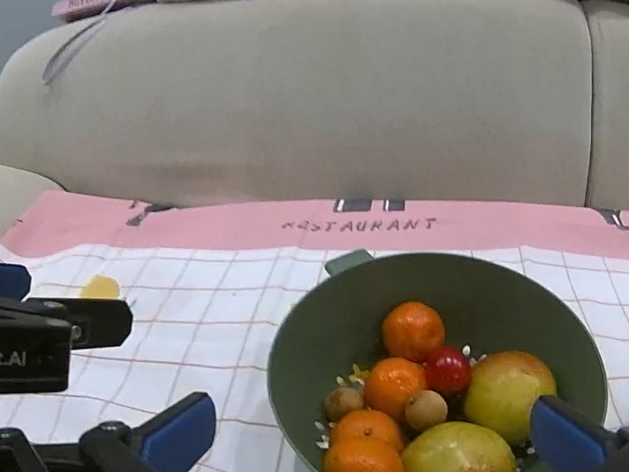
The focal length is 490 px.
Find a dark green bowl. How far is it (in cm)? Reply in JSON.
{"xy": [310, 337], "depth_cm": 31.4}
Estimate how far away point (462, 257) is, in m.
0.34
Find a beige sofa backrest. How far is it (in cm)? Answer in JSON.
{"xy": [316, 89], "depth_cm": 56.3}
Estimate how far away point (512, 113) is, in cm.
54.8
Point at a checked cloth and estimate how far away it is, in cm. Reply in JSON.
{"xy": [211, 299], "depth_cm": 43.5}
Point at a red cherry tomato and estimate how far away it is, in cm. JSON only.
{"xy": [445, 370], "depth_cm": 30.6}
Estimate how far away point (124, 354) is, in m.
0.38
